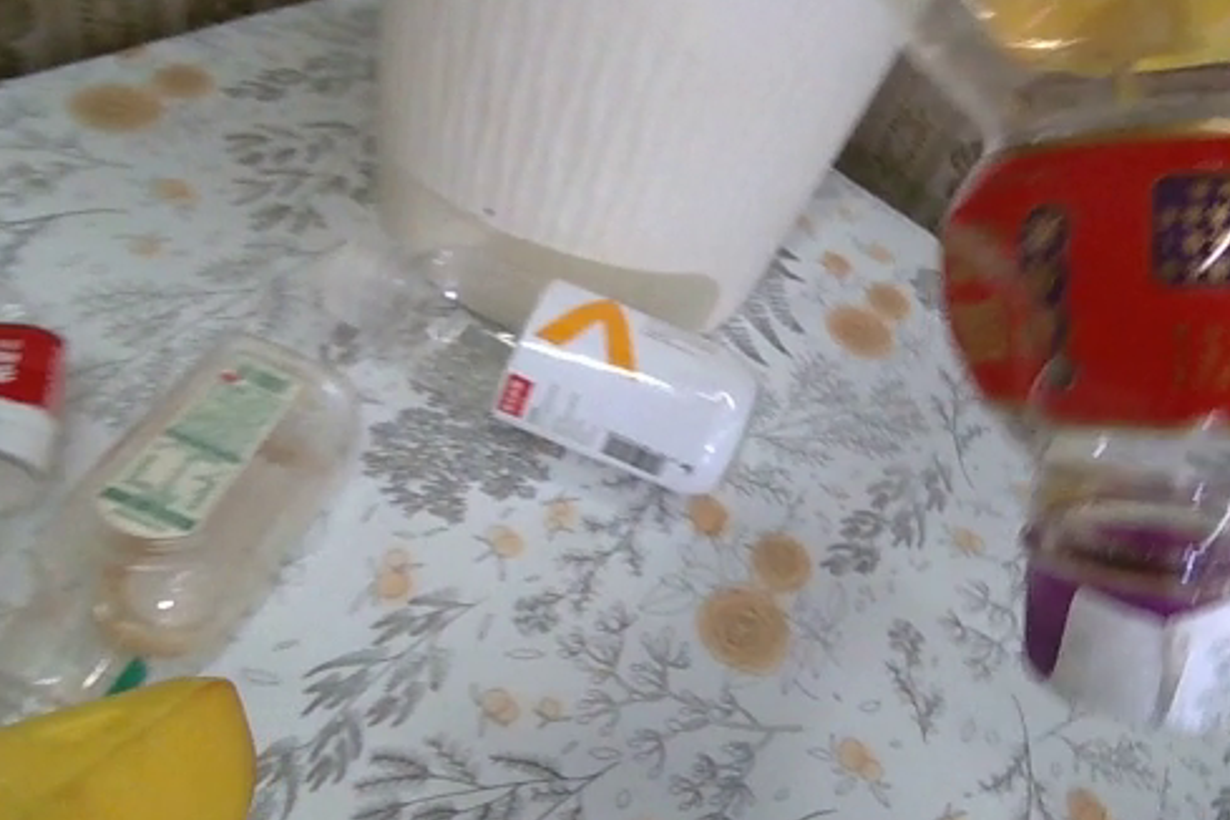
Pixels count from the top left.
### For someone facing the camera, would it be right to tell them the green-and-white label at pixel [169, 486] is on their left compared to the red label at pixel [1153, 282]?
no

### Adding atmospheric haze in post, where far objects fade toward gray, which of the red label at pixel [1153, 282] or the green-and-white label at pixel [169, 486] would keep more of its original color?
the red label

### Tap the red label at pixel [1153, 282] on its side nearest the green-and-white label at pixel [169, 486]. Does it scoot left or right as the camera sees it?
right

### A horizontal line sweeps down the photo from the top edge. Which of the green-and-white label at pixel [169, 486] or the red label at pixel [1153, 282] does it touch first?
the red label

